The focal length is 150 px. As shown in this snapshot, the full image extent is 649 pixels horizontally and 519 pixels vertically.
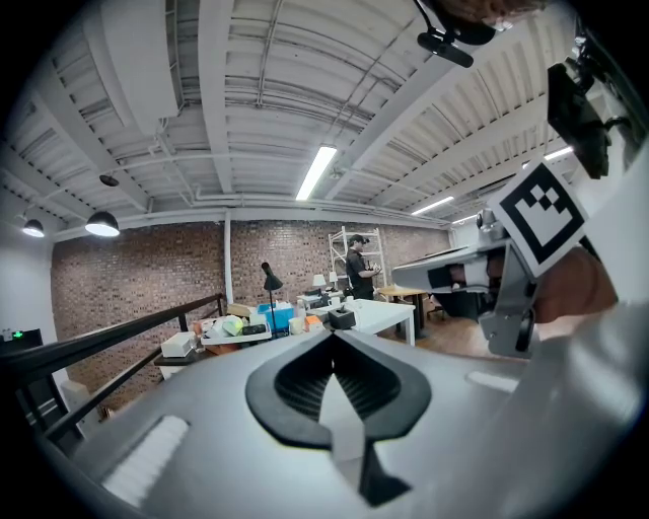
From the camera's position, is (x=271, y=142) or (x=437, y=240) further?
(x=437, y=240)

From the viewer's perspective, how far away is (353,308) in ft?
4.216

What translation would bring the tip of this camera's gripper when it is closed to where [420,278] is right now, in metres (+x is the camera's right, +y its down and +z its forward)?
(0.084, -0.032, 0.032)

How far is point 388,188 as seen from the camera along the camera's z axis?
11.229 ft

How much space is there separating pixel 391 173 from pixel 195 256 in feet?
13.838

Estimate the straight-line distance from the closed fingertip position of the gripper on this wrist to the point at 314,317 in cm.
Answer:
97.5

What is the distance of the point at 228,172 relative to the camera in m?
1.978

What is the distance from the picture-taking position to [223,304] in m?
2.389

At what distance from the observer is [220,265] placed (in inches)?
98.36

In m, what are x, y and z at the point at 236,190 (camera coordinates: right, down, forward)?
(-1.854, -1.347, 2.684)

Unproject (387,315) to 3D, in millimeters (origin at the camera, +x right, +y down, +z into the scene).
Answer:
(437, 438, 1057)

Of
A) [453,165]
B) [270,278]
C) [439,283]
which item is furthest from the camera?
[453,165]

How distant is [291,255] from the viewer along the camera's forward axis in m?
3.092

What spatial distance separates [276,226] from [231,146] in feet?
5.577

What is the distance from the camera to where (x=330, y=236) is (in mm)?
3467

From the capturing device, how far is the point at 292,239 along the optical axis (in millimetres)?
3165

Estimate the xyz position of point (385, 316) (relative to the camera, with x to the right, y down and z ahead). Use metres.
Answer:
(0.419, 0.443, 1.050)

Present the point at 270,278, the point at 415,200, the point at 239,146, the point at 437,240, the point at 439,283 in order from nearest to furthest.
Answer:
the point at 439,283 < the point at 270,278 < the point at 239,146 < the point at 415,200 < the point at 437,240

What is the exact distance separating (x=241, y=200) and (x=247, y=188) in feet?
1.633

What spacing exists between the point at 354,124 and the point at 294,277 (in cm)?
277.9

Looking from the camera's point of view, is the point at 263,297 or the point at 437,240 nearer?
the point at 263,297

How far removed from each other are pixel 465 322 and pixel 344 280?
2.499 meters

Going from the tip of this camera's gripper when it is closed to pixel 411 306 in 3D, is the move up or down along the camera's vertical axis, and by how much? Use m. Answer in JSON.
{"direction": "down", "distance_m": 0.364}

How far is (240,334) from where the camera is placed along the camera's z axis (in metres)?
0.738

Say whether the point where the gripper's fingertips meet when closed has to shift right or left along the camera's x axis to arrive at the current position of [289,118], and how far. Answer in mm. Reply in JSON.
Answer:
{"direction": "left", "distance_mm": 483}

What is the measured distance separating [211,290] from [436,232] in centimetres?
754.5

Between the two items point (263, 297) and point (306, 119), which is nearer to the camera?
point (306, 119)
